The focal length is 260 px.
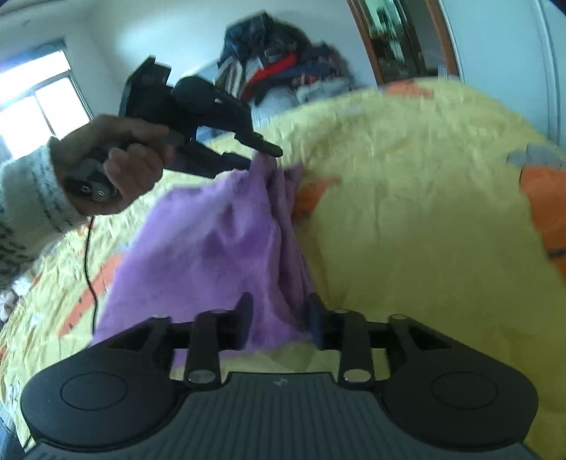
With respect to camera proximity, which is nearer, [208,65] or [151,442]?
[151,442]

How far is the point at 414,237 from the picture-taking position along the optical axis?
18.1cm

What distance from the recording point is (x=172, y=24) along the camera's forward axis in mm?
1885

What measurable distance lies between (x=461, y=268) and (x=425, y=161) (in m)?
0.151

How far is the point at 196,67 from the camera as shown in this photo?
219.8 cm

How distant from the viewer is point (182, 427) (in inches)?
1.53

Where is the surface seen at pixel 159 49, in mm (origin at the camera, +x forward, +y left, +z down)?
(2085, 1314, -2025)

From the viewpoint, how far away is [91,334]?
0.259 meters

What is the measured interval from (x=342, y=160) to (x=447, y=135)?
14.7 centimetres

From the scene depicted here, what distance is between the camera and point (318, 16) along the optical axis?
1.650 m

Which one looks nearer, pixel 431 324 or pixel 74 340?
pixel 431 324

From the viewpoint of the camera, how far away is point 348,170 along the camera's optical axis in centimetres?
29.7

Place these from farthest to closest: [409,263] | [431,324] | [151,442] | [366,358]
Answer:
[409,263]
[431,324]
[366,358]
[151,442]

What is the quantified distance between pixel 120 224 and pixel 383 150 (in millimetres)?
569

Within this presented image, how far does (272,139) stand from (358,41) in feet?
6.678

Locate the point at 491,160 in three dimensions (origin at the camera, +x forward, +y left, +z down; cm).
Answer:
(19.9, -21.4, -7.8)

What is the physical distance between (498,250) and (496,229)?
0.074 ft

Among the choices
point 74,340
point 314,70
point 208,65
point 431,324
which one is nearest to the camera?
point 431,324

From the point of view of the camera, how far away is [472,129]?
25.7 centimetres

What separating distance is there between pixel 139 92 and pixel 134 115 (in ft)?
0.075

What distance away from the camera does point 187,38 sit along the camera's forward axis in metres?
1.979

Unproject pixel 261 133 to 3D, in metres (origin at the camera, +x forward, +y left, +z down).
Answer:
(0.598, 0.048, -0.247)
